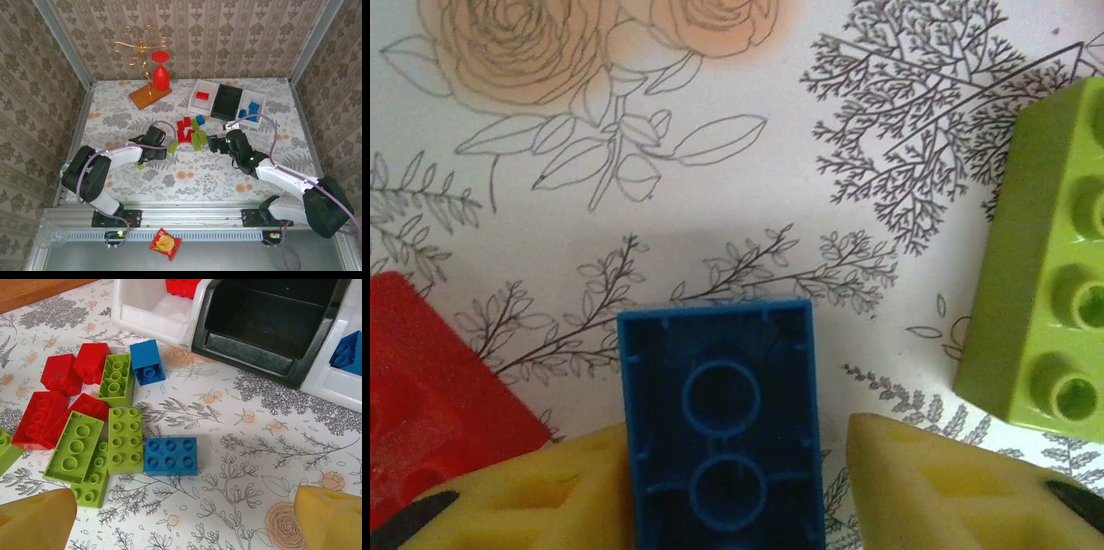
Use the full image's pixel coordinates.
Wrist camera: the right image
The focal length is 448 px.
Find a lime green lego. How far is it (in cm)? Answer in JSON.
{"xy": [1052, 275], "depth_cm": 7.8}
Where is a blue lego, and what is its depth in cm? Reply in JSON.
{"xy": [721, 401], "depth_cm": 8.0}
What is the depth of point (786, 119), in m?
0.095
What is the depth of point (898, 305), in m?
0.097
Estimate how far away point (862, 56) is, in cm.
9.5
